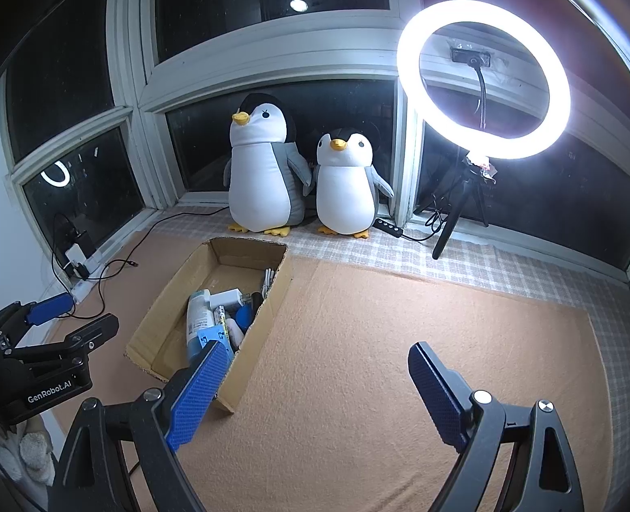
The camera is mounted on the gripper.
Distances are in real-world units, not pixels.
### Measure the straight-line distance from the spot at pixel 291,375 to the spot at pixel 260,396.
4.9 centimeters

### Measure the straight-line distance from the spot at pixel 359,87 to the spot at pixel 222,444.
62.7 centimeters

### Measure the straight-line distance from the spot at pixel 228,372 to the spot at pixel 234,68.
55.1 centimeters

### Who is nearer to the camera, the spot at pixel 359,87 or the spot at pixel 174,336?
the spot at pixel 174,336

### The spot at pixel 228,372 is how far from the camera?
23.2 centimeters

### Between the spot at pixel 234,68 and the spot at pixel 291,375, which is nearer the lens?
the spot at pixel 291,375

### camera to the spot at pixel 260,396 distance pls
26.7 centimeters

